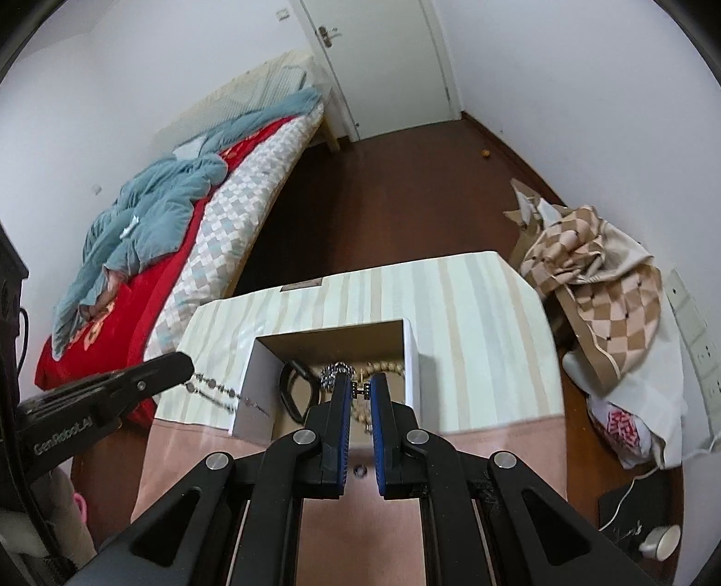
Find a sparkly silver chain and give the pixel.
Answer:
(337, 370)

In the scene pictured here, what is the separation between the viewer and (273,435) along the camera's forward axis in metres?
0.293

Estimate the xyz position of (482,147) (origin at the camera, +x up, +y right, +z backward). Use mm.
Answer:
(918, 757, -1491)

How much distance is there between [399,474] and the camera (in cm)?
6.1

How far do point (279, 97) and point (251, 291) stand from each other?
1498mm

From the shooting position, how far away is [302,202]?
5.298 feet

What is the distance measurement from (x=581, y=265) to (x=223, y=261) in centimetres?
84.9

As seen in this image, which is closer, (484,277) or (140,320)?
(484,277)

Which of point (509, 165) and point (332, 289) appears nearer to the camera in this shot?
point (332, 289)

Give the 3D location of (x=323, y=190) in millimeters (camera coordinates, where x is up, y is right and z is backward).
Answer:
(628, -223, -1647)

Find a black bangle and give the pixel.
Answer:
[293, 386]

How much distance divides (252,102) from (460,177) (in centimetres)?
160.8

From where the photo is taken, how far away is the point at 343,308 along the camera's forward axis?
1.280 ft

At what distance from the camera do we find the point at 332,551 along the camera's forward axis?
19.2 centimetres

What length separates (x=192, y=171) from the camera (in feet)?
2.788

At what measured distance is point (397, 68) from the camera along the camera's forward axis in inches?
63.19

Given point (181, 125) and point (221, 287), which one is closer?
point (221, 287)

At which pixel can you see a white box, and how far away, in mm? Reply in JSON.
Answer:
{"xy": [252, 383], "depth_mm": 286}

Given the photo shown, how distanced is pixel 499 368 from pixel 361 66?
2209 mm

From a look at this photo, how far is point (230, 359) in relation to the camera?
0.393m
